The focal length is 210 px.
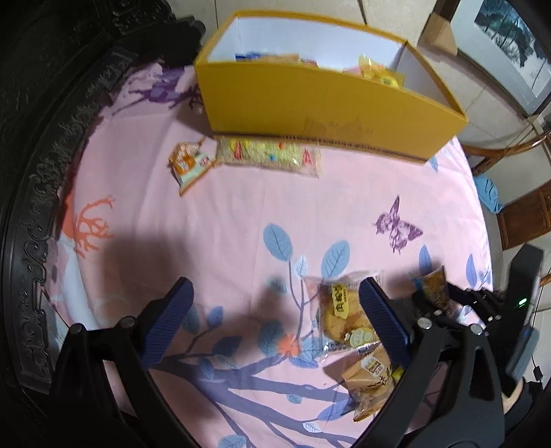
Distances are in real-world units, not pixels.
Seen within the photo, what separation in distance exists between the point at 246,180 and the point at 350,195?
12.6 centimetres

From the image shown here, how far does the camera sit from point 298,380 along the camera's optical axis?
0.172 metres

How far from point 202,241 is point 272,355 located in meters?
0.140

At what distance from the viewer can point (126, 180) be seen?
0.237 metres

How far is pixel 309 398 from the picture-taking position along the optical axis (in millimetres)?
164

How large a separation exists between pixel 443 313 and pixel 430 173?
22.3 cm

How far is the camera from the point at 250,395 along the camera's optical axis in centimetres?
16.3

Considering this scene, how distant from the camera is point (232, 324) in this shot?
7.49 inches

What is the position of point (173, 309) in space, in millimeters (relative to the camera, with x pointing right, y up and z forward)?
(-48, -43, 85)

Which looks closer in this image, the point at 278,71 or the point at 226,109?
the point at 278,71

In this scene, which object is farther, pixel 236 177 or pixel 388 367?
pixel 236 177

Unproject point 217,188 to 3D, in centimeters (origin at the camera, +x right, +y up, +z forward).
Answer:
(-6.7, 3.6, 23.8)

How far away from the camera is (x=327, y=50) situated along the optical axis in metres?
0.294

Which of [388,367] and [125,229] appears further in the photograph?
[125,229]

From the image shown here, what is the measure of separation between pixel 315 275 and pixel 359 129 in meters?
0.176

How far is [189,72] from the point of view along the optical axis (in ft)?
1.052

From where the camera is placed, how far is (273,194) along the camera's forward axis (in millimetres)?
239

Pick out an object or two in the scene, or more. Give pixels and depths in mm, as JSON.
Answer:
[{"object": "brown packet", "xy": [370, 382], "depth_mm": 145}, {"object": "box", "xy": [327, 100], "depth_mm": 186}]
